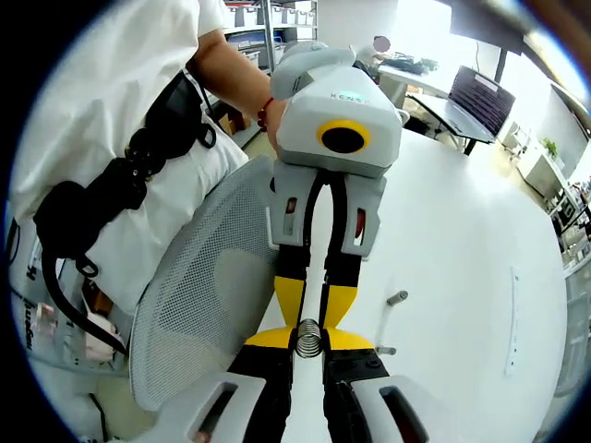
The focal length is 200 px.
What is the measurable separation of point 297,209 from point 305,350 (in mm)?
90

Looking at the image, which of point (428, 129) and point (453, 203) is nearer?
point (453, 203)

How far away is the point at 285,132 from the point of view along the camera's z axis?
0.322 ft

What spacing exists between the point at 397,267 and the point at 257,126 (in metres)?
1.824

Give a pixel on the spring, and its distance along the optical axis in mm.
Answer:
[307, 339], 101 mm

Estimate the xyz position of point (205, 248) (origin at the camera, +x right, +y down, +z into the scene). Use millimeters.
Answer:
(-142, 18, 256)

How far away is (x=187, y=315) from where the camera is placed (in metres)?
0.219

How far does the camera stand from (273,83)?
0.294 ft

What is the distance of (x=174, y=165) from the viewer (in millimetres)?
164

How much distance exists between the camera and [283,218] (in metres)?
0.133

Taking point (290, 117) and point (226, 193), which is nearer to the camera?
point (290, 117)

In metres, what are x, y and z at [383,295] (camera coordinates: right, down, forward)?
(0.134, 0.101, 0.303)

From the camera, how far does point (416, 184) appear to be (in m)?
0.427

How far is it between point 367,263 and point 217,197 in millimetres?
271

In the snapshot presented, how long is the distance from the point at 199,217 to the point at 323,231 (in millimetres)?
221

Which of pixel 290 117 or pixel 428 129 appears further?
pixel 428 129

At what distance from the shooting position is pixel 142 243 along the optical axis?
149 millimetres

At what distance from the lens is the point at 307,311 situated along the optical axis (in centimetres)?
29.8
